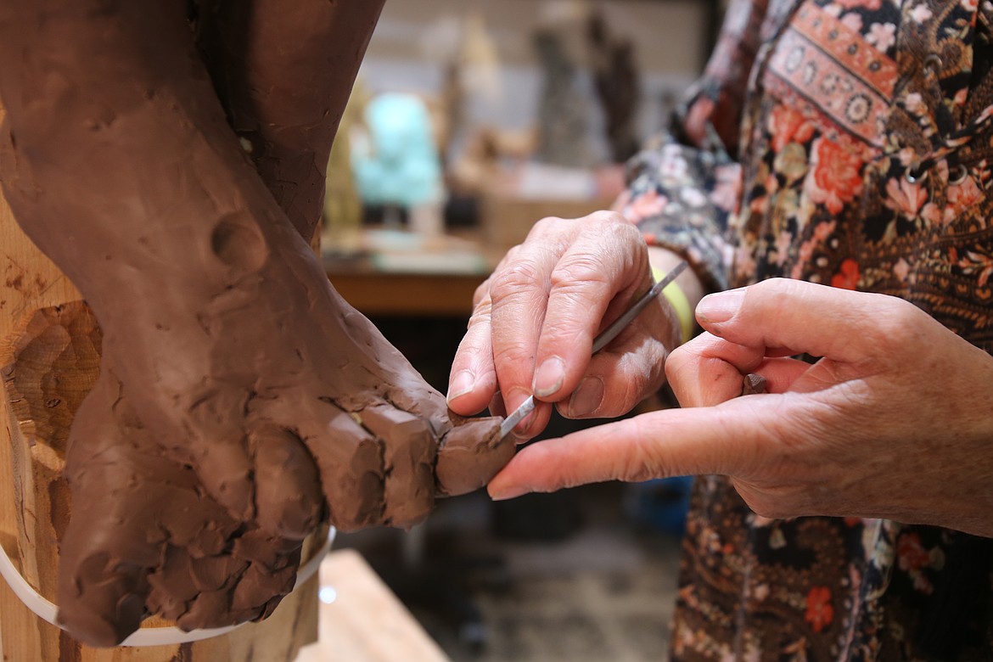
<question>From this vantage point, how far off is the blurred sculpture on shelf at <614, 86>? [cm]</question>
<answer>142 centimetres</answer>
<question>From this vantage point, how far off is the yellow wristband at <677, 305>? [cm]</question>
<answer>44 centimetres</answer>
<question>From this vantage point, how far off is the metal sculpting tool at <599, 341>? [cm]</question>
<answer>37 centimetres</answer>
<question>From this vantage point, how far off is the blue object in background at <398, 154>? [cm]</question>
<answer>121 centimetres</answer>
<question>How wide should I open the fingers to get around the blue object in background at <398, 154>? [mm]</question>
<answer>129 millimetres</answer>
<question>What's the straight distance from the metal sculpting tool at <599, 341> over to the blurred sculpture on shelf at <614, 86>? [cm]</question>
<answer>111 centimetres</answer>
